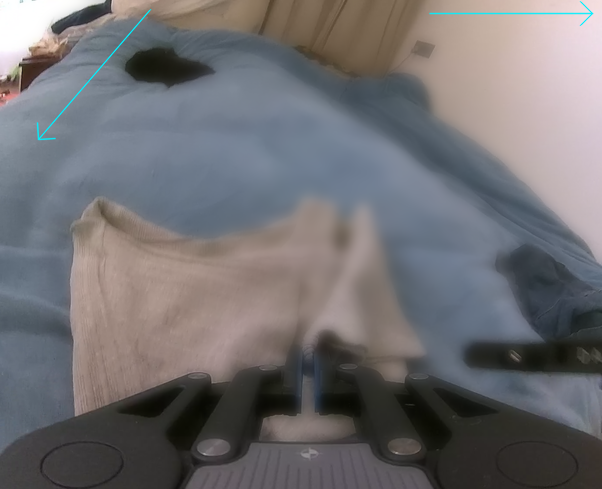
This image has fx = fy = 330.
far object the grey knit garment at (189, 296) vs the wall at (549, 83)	the wall
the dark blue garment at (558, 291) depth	15 inches
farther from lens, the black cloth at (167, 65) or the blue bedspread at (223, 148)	the black cloth
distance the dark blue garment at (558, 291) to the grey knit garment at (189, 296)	20 inches
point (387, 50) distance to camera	60 inches
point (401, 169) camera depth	20 inches
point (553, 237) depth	27 inches
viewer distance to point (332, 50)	58 inches
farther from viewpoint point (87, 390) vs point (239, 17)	point (239, 17)
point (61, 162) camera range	13 inches
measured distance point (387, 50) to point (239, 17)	32 inches
